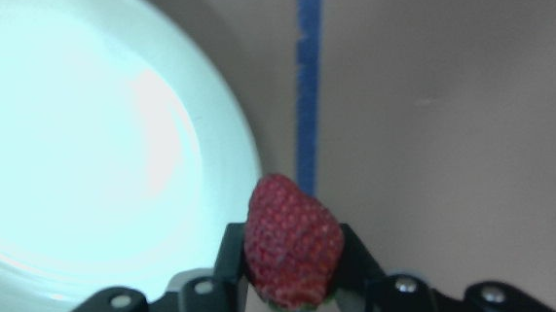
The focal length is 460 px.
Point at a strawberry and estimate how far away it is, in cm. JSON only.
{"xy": [293, 237], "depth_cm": 12.2}
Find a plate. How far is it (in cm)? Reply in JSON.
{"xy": [98, 164], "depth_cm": 21.3}
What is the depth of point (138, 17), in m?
0.166
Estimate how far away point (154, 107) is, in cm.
19.3
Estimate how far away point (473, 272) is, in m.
0.234
